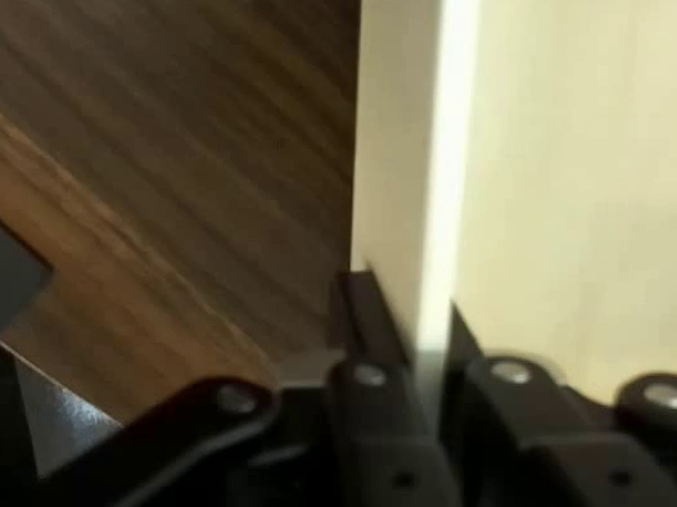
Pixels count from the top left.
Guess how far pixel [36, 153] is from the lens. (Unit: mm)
197 mm.
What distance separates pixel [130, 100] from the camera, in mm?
193 mm.
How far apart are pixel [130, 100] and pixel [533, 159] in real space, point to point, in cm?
8.5 cm.
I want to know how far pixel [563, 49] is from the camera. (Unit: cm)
19.3 cm.
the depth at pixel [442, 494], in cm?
9.9 cm.
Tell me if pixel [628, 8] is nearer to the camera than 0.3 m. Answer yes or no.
Yes.
